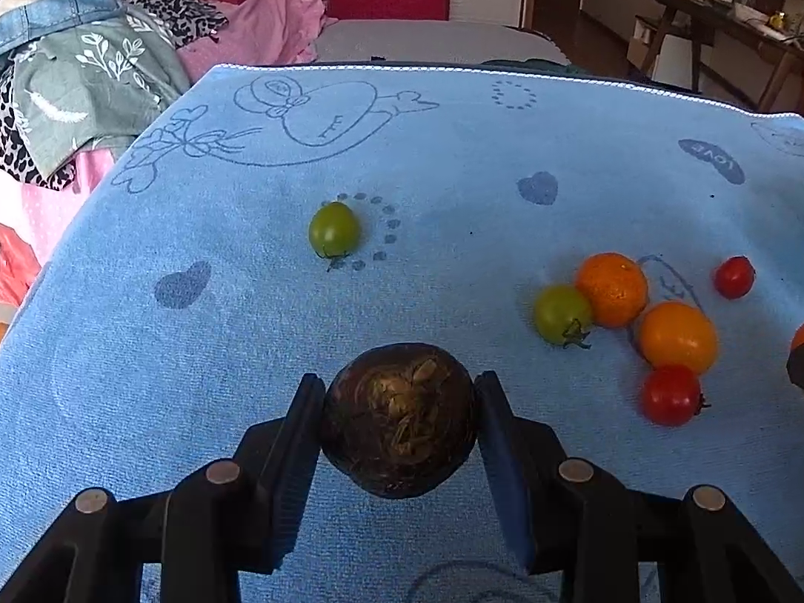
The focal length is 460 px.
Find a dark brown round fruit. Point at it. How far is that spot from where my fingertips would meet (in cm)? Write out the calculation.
Where the fingertips would meet: at (398, 387), depth ≈ 13.1 cm
Dark brown round fruit: at (399, 418), depth ≈ 10.1 cm
Forward = object depth - fingertip depth = 10.1 - 13.1 = -3.0 cm
Right of the fingertips ≈ 0.0 cm
Down from the fingertips ≈ 0.0 cm
Straight-line distance = √(forward² + right² + down²) = √((-3.0)² + 0.0² + 0.0²) = 3.0 cm
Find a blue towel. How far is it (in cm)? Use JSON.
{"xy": [256, 343], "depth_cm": 20.9}
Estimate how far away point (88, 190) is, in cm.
72.3
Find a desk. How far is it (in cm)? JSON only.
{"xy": [725, 21], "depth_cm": 138.0}
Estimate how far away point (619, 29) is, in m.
3.483
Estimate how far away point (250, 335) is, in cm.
21.2
